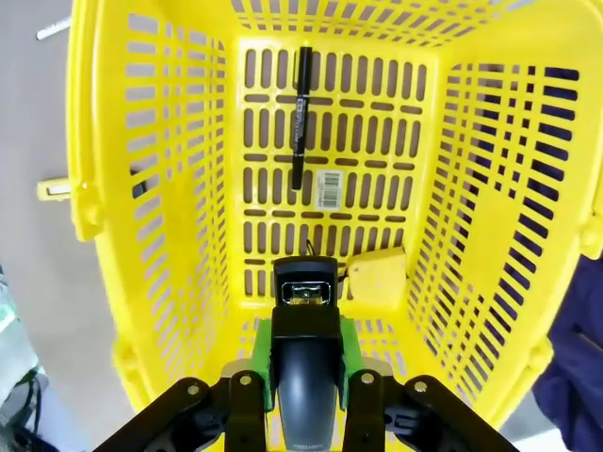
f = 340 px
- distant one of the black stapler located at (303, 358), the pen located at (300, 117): The pen.
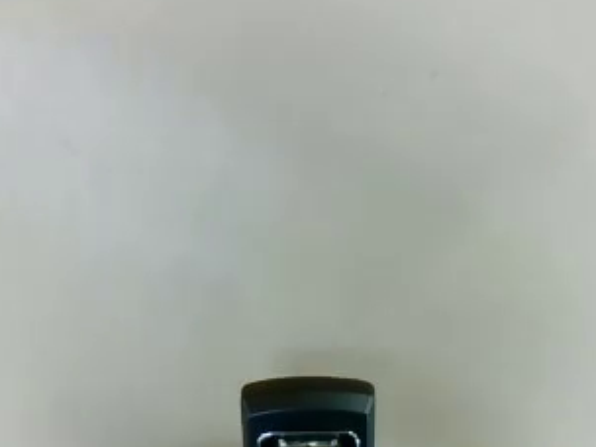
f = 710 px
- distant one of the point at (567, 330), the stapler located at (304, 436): The point at (567, 330).
